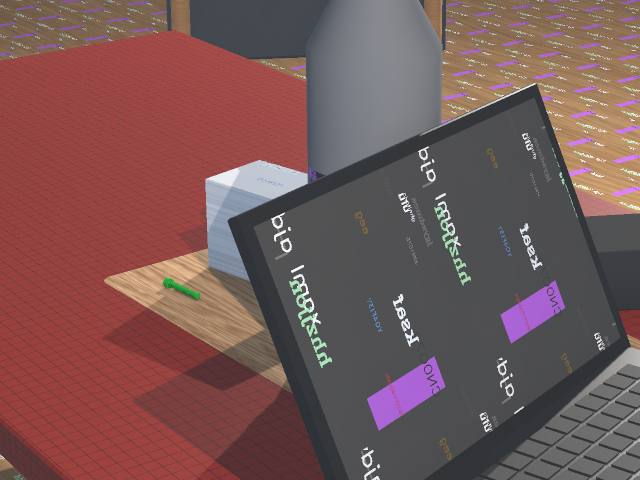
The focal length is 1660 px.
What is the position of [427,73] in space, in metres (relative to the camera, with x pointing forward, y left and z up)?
(1.044, -0.068, 0.105)

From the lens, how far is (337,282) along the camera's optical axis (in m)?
0.95

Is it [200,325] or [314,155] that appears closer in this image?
[314,155]

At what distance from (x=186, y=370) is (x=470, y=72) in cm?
354.1

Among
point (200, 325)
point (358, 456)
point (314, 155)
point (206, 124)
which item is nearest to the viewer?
point (358, 456)

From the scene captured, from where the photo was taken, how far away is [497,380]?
104.1 centimetres

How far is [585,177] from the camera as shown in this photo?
3799 millimetres

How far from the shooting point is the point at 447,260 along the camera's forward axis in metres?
1.03

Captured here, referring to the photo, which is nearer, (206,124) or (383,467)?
(383,467)

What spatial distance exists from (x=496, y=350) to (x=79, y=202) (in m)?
0.55

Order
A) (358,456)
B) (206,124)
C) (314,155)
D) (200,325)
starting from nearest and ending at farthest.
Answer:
(358,456) → (314,155) → (200,325) → (206,124)

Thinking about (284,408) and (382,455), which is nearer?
(382,455)

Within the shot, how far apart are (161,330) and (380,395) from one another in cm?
30.2

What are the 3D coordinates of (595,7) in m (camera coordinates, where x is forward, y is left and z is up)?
(5.300, -0.880, 0.743)

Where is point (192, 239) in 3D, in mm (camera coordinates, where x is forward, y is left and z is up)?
(1388, 107, 0)

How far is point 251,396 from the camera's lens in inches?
44.08

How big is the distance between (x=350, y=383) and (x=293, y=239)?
0.290 feet

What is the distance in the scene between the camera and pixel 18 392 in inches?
44.44

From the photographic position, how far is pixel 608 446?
3.357 ft

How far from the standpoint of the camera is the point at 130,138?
5.388ft

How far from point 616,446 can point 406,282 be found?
16.8 cm

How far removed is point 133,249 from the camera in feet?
4.49

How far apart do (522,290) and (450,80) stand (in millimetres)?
3505
